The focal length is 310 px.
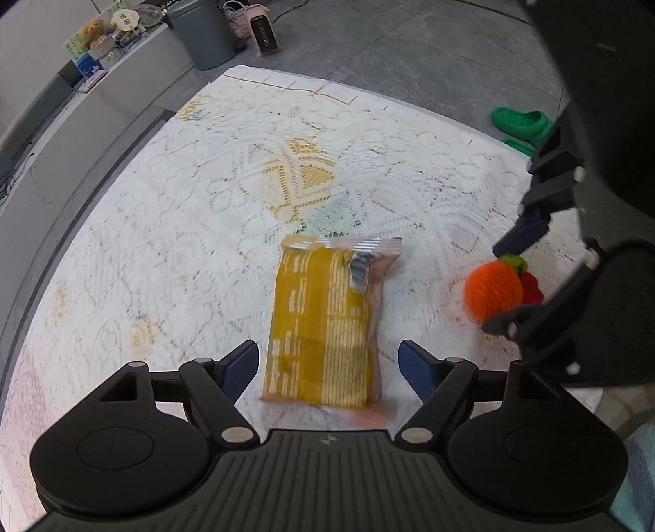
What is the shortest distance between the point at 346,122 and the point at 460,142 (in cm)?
11.0

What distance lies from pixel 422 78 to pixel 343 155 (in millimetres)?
838

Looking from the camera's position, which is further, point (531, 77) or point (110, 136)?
point (110, 136)

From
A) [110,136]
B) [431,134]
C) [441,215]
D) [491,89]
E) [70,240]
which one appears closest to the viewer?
[441,215]

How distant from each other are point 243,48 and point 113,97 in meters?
0.656

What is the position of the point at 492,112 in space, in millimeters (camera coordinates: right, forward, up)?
(470, 694, 466)

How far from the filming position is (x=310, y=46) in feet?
3.340

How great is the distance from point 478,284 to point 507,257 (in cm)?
2.8

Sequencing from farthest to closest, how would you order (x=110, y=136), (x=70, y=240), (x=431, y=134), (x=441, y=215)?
(x=110, y=136) → (x=70, y=240) → (x=431, y=134) → (x=441, y=215)

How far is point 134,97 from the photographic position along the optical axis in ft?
3.371

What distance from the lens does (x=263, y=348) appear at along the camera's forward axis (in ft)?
0.683

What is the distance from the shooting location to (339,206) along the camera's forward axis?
9.33 inches

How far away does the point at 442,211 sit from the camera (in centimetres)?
21.9

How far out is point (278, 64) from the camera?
3.285ft

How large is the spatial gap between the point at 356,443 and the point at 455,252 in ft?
0.583

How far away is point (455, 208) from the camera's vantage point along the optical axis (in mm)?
217

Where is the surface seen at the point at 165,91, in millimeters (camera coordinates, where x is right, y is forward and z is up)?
(-795, 1140, 894)

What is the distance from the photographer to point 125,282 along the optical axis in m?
0.258

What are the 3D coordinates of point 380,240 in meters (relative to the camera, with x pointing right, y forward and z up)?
(0.034, 0.193, 0.022)

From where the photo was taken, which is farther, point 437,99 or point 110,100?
point 110,100

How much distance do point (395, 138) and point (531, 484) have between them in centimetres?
27.0

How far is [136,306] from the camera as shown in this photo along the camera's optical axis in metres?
0.245

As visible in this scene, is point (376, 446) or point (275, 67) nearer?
point (376, 446)
